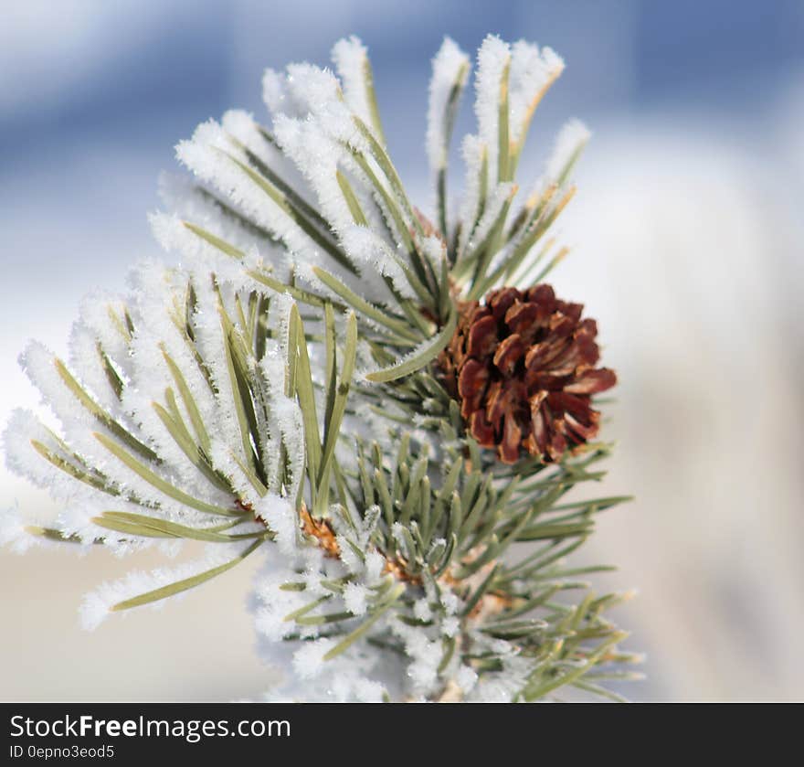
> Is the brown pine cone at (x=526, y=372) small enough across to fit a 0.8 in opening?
no
